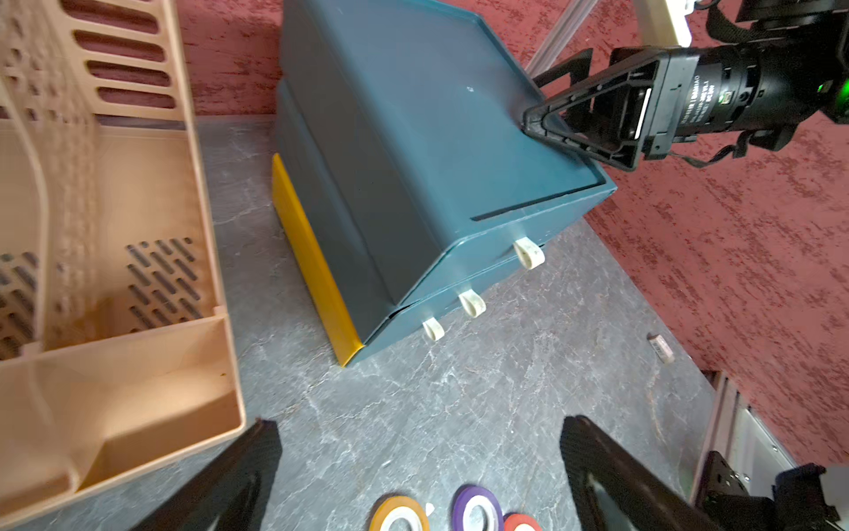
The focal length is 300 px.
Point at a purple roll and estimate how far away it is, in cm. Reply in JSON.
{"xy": [473, 496], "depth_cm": 29.2}
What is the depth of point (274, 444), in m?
0.09
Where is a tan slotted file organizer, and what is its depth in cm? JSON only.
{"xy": [122, 393], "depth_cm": 21.8}
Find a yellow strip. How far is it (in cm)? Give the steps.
Pixel: (323, 286)
Opposite edges: (272, 175), (352, 357)
Span in pixels = sqrt((352 - 272)^2 + (357 - 175)^2) = 199 px
True span ≈ 20.0 cm
Depth = focal length * true span / span in pixels = 300 * 20.0 / 199 = 30.2 cm
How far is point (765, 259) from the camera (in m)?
0.53
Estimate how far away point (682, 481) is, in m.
0.43
